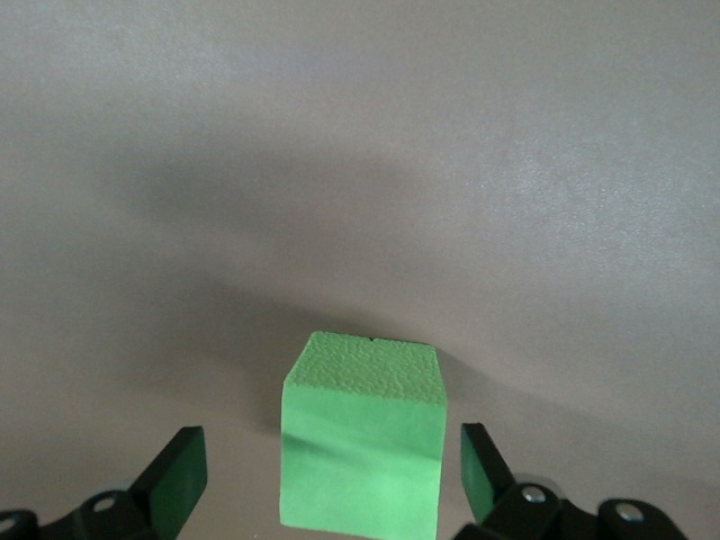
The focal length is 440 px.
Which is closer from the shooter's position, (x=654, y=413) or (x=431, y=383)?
(x=431, y=383)

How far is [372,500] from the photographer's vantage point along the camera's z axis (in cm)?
16.1

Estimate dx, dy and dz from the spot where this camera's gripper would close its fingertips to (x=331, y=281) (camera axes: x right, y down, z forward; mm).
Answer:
(-4, -55, 43)

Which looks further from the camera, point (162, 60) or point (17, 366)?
point (17, 366)

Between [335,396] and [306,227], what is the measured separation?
0.269ft

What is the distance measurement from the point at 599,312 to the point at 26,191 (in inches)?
11.02

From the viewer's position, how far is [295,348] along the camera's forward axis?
0.707 ft

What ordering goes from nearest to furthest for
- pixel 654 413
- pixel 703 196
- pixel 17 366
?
pixel 703 196
pixel 654 413
pixel 17 366

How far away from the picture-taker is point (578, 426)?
211 millimetres

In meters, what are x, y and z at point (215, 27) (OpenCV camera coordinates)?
(-0.064, -0.107, 0.189)

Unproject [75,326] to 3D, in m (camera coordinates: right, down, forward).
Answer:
(-0.148, 0.028, 0.223)

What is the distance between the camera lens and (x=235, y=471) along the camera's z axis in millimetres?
233

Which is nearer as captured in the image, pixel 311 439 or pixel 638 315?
pixel 311 439

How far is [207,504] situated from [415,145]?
21.9 cm

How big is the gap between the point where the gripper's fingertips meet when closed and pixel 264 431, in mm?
78

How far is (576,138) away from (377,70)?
0.090 metres

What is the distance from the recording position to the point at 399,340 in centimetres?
21.1

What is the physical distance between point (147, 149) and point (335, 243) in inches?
3.87

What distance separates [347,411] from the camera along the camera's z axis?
6.14 inches

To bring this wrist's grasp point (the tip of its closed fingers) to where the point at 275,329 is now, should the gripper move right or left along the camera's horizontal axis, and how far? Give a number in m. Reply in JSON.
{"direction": "left", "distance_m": 0.032}

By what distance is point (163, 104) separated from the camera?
7.77 inches

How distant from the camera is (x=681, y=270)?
19.2 cm

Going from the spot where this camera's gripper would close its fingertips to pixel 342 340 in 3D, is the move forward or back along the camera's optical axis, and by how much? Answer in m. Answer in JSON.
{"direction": "forward", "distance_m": 0.041}

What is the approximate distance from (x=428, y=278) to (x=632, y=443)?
0.130 metres

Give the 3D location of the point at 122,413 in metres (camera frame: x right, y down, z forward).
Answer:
(-0.129, 0.076, 0.231)

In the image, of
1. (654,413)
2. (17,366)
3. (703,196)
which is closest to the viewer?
(703,196)

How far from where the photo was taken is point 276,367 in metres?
0.219
